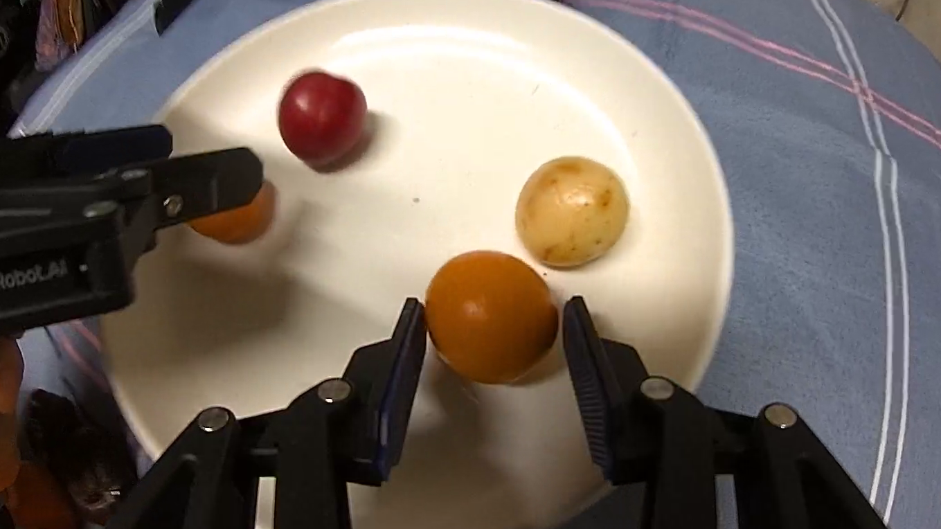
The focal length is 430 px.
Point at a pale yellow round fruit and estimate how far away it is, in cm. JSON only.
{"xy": [573, 204], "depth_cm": 12.9}
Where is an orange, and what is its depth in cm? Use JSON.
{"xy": [489, 307], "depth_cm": 10.7}
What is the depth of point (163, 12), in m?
0.267
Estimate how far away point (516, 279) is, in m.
0.112
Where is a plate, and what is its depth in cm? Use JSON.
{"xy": [481, 86], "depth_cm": 19.9}
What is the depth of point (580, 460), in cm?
9.9
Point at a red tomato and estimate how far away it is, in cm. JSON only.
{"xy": [323, 111], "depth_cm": 15.4}
